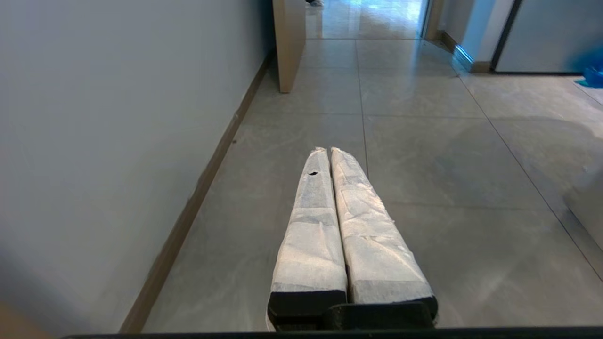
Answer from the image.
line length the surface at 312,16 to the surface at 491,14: 1.81 m.
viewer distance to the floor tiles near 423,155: 1.29 m.
